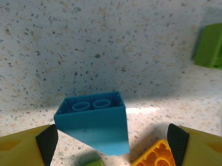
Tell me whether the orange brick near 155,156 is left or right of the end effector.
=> right
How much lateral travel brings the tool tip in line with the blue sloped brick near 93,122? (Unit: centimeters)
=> left 1.3
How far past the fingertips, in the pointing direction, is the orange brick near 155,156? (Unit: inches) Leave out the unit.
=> 0.5
